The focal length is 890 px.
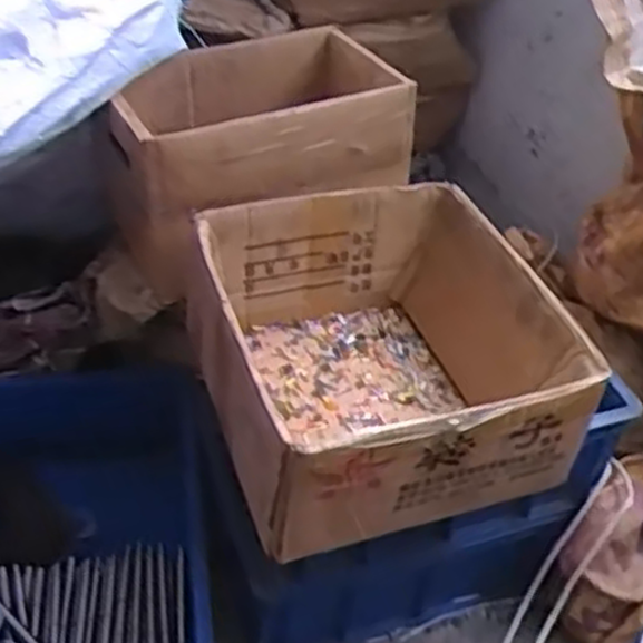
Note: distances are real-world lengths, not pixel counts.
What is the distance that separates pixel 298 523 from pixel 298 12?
102.9cm

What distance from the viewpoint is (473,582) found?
106.1 cm

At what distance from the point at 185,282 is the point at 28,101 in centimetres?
26.7

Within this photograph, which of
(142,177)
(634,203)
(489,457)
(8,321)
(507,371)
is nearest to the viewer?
(489,457)

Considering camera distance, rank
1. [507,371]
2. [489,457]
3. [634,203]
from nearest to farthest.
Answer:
1. [489,457]
2. [507,371]
3. [634,203]

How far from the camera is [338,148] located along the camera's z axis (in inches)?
37.58

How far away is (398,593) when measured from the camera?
1.039 meters

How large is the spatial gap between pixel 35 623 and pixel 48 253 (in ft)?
1.678

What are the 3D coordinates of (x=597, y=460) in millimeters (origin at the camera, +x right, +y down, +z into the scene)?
(295, 148, 956)

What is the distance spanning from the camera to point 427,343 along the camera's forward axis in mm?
950

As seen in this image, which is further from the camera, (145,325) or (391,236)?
(145,325)

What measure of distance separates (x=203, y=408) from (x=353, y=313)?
23.4 centimetres

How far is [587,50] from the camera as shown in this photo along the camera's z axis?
1.444m

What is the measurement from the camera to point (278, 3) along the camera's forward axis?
1472 millimetres

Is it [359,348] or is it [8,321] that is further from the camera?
[8,321]

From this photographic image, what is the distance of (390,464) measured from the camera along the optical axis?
687mm

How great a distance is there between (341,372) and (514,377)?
173mm

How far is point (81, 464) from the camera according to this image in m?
1.094

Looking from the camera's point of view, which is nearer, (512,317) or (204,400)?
(512,317)

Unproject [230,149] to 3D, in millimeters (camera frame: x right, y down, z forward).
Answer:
(-93, -174, 898)

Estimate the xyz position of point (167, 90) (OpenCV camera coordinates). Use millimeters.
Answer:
(-174, -261, 998)

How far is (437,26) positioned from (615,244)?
2.172 ft

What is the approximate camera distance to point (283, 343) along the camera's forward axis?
0.914 metres
